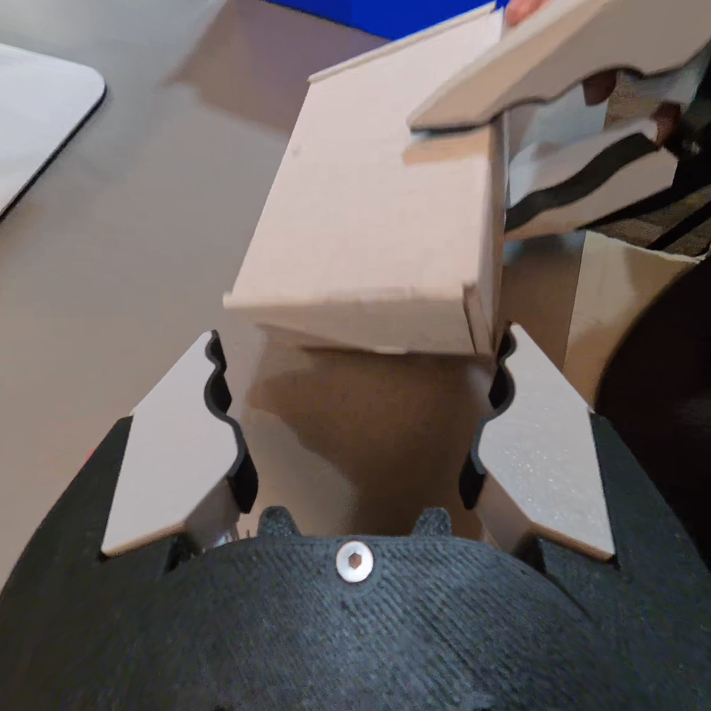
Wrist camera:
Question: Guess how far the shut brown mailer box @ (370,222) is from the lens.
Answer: Depth: 0.115 meters.

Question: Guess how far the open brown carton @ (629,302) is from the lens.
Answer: Depth: 0.272 meters.

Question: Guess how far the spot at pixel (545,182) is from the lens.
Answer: Depth: 0.156 meters.

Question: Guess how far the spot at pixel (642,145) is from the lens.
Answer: Depth: 0.127 meters.

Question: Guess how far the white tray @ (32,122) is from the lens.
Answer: Depth: 0.235 meters.

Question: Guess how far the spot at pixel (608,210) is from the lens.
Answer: Depth: 0.147 meters.

